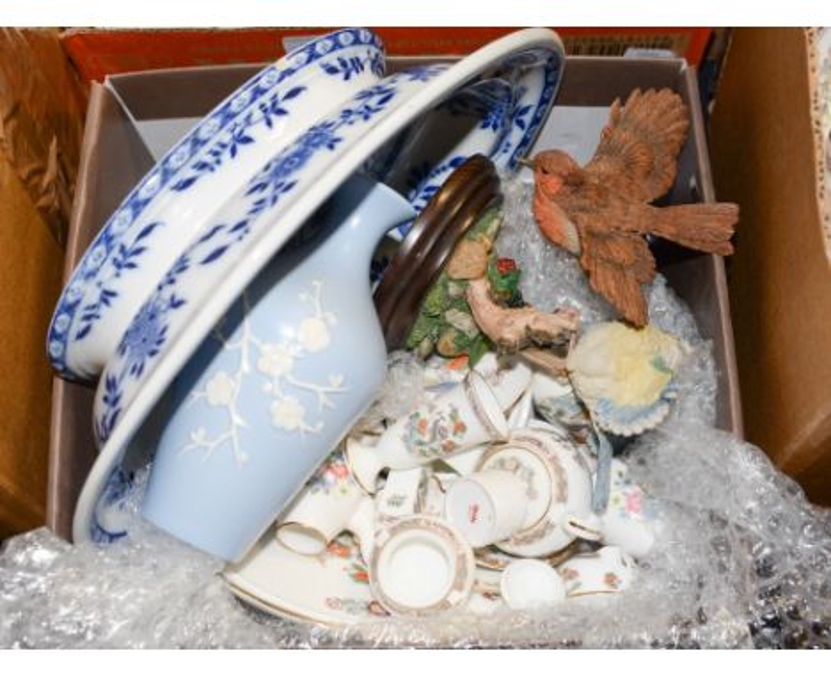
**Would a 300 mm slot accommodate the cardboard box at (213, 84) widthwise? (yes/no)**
no

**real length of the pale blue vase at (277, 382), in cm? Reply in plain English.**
Physically, the pale blue vase at (277, 382) is about 22.2 cm in length.

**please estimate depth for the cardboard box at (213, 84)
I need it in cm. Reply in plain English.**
Seen from the camera, the cardboard box at (213, 84) lies at a depth of 94.9 cm.

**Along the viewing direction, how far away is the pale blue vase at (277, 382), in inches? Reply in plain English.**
The camera is separated from the pale blue vase at (277, 382) by 27.9 in.

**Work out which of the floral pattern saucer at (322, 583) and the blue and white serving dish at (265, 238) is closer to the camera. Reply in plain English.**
Between the floral pattern saucer at (322, 583) and the blue and white serving dish at (265, 238), the one closer to the camera is the blue and white serving dish.

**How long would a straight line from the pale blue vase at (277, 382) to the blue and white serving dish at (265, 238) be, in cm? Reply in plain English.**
The segment joining the pale blue vase at (277, 382) and the blue and white serving dish at (265, 238) has a length of 9.7 cm.

